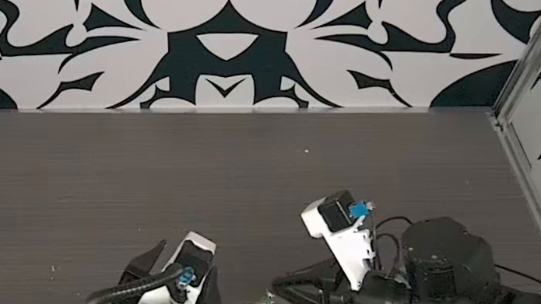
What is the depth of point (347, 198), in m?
0.582
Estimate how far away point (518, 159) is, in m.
1.217
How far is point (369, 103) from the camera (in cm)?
126.6
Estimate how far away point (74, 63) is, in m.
1.177
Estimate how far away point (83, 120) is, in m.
1.254
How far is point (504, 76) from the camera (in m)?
1.204
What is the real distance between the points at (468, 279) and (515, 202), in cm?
73.3
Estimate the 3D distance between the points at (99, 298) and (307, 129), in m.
0.911
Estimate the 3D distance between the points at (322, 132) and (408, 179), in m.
0.210
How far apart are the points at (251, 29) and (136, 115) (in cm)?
30.8
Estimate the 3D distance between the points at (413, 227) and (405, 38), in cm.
73.8
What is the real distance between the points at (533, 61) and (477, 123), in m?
0.162
